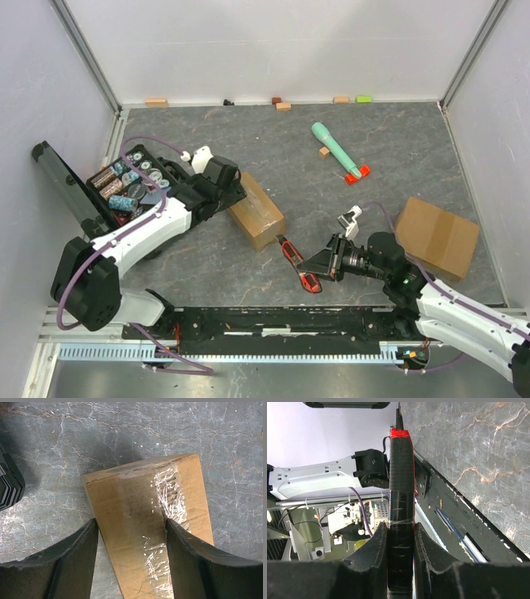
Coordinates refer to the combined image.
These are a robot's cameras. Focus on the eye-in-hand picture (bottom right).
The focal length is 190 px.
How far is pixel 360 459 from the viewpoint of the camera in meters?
0.449

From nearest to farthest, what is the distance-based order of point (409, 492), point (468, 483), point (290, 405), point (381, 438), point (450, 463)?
point (409, 492), point (468, 483), point (450, 463), point (290, 405), point (381, 438)

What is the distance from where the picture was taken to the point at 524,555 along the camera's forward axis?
0.201 metres

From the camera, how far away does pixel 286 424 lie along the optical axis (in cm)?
65.5

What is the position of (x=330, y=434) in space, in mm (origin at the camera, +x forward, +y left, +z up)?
(706, 246, 238)

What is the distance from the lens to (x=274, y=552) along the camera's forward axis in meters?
3.870

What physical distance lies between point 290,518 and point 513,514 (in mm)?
792

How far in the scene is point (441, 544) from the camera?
1.283ft

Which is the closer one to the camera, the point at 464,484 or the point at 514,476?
the point at 514,476

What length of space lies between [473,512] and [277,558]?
14.974 ft

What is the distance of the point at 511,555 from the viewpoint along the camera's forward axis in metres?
0.216

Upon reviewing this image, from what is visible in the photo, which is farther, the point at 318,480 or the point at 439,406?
the point at 318,480

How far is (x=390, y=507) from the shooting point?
0.125 meters

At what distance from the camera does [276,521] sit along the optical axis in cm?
80.4

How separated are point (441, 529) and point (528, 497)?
21.1cm

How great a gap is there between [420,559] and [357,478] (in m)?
0.380

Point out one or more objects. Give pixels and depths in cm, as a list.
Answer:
- knife (400, 486): 12.5 cm

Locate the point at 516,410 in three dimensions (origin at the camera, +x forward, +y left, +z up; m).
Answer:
(0.194, -0.121, 0.092)
